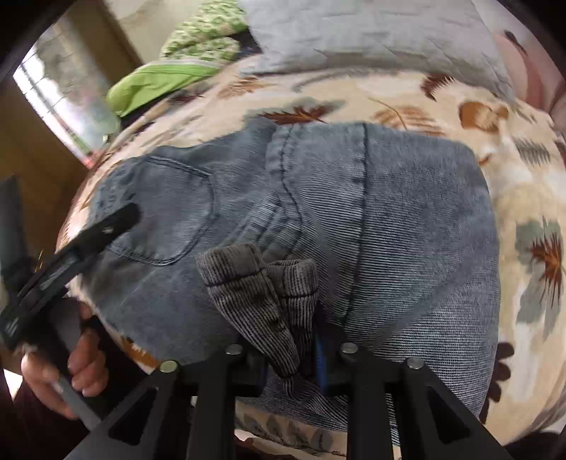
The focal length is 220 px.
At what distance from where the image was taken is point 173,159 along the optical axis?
0.195 meters

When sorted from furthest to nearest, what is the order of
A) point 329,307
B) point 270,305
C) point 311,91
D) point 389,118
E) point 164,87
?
point 164,87, point 311,91, point 389,118, point 329,307, point 270,305

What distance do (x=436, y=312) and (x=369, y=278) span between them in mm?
42

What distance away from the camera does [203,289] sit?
141 mm

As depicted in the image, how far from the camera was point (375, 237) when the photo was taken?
0.110 meters

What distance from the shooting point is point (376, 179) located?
0.118 metres

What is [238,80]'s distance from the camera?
38.6 centimetres

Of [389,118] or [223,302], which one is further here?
[389,118]

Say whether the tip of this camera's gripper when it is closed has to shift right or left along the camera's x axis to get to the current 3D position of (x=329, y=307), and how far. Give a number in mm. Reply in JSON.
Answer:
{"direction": "right", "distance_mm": 22}

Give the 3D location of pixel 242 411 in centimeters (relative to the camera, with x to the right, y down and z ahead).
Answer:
(-2.9, 10.7, 11.3)

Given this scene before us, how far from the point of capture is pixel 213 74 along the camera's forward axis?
43.2cm

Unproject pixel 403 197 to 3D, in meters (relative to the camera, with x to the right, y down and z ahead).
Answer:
(0.068, -0.030, 0.112)

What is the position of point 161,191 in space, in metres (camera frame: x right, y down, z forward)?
(-0.130, -0.060, 0.194)

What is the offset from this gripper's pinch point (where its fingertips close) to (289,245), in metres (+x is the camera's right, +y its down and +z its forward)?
(0.001, -0.039, 0.000)

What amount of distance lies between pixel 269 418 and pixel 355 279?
103 mm

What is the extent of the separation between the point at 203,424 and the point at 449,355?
10.9 centimetres

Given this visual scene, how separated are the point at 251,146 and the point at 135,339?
0.201 m

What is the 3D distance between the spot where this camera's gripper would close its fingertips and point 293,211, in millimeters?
61

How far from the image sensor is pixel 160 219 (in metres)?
0.184

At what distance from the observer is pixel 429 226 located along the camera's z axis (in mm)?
107

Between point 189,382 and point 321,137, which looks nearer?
point 189,382

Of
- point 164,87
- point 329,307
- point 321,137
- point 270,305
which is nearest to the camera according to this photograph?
point 270,305

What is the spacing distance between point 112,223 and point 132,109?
0.623m

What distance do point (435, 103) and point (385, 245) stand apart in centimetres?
30.8

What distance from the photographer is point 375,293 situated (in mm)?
109

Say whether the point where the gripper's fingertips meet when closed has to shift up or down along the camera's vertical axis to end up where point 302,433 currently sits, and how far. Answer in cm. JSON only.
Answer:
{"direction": "down", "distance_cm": 8.3}

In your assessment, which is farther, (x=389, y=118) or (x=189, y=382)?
(x=389, y=118)
